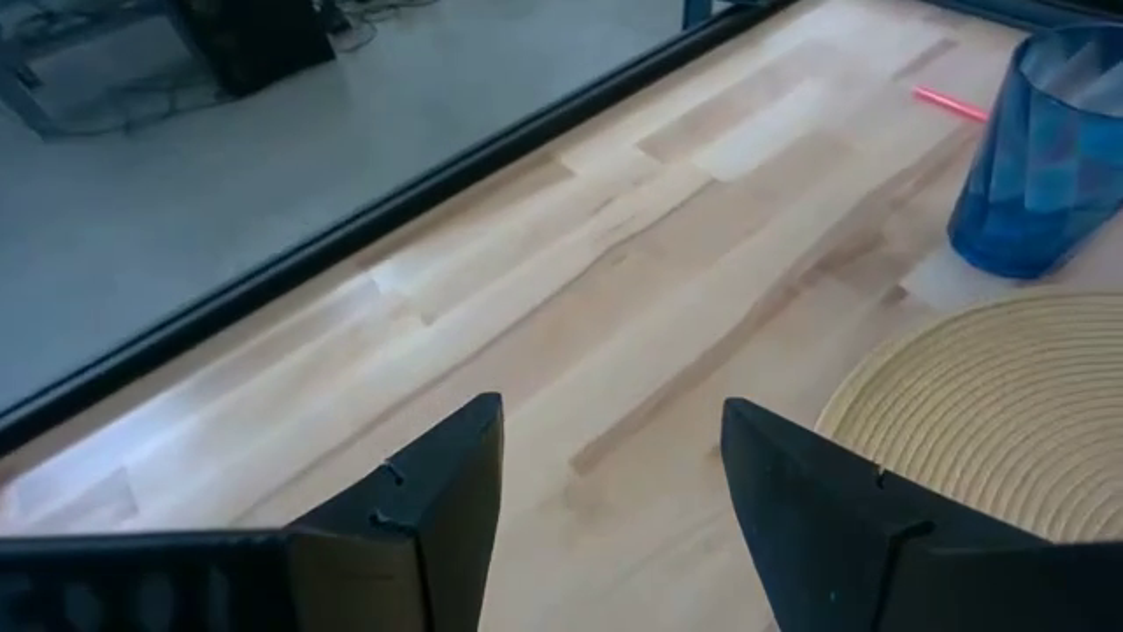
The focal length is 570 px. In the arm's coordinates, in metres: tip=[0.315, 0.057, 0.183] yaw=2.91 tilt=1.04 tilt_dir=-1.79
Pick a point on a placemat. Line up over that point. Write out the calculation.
Placemat: at (983, 395)
Going straight down, the gripper lands at: (602, 630)
Offset right in the picture ≈ 0.202 m
Offset up in the picture ≈ 0.102 m
Picture right, in the arm's axes = (cos(yaw), sin(yaw)) = (cos(2.91), sin(2.91)) = (-0.973, 0.230)
Picture up, in the arm's axes = (-sin(yaw), cos(yaw)) = (-0.230, -0.973)
Move = offset right * picture right + offset up * picture up = 0.202 * (-0.973, 0.230) + 0.102 * (-0.230, -0.973) = (-0.220, -0.053) m
New position = tip + move = (0.315, 0.057) + (-0.220, -0.053) = (0.095, 0.004) m
Distance to move = sqrt((-0.220)^2 + (-0.053)^2) = 0.226 m
Lined up before moving (within 0.02 m)? 0.226 >= 0.02, so no
